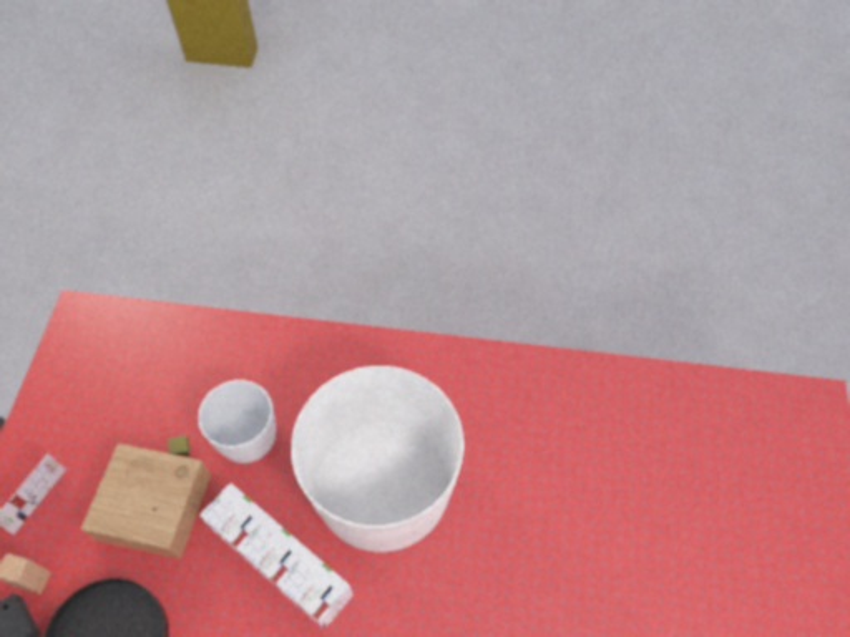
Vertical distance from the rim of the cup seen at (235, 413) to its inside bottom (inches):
2.3 inches
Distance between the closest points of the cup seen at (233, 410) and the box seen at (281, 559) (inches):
1.3 inches
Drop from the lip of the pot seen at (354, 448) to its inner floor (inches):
4.6 inches
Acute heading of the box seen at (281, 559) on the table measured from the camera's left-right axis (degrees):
39 deg
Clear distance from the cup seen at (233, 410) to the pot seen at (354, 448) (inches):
1.8 inches
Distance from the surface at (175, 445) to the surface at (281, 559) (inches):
7.2 inches
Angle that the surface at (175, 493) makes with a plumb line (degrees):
90 deg
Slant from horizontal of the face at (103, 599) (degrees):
0 deg
